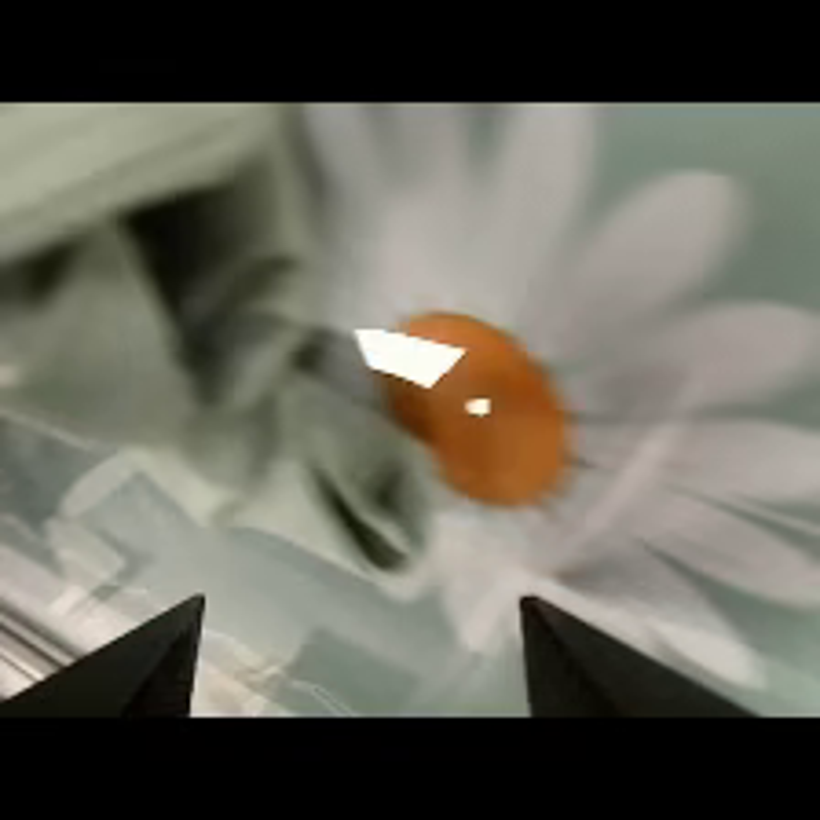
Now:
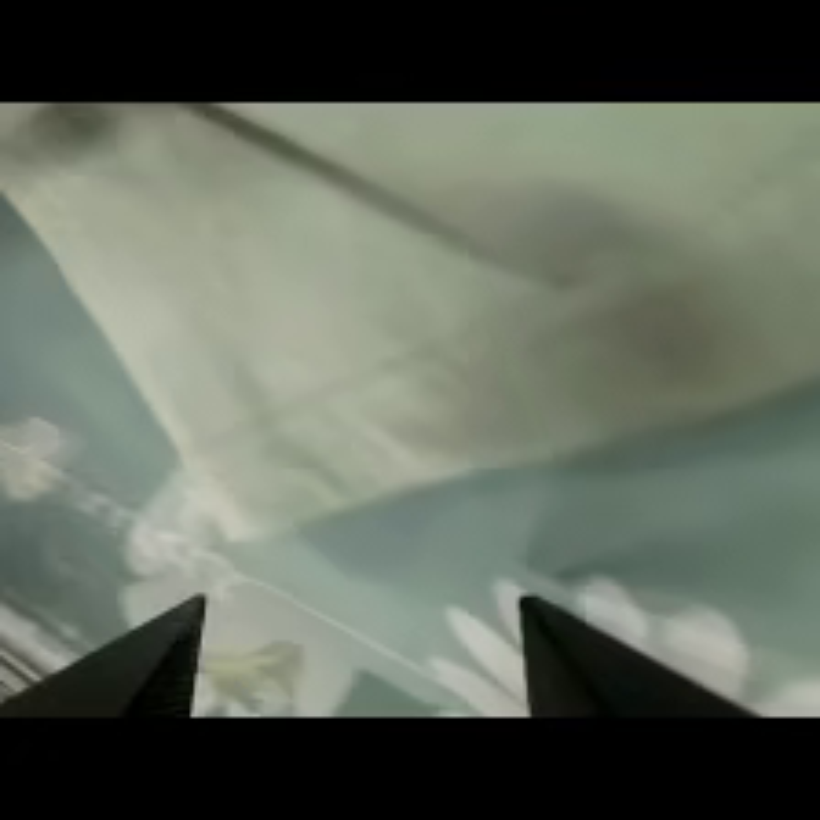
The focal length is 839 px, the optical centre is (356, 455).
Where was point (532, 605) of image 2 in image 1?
on the gripper
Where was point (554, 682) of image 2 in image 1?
on the gripper
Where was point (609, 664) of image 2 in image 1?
on the gripper
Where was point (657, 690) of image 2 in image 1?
on the gripper
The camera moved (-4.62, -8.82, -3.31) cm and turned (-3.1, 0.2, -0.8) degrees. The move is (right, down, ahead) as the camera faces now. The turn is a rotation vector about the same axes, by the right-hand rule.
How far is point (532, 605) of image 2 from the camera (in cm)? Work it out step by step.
Match in image 1: it moves with the camera, so can't triangulate
Depth: about 18.8 cm
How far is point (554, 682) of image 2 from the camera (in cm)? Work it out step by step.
Match in image 1: it moves with the camera, so can't triangulate
Depth: about 17.3 cm
